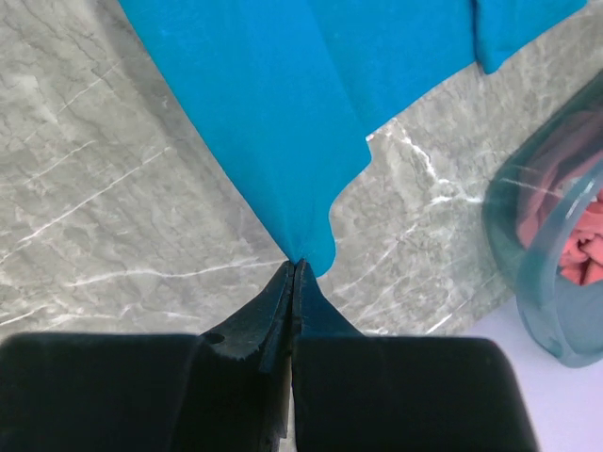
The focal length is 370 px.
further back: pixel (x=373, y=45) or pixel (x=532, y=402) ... pixel (x=532, y=402)
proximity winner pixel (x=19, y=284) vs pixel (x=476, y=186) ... pixel (x=19, y=284)
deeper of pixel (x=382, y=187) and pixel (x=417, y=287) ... pixel (x=417, y=287)
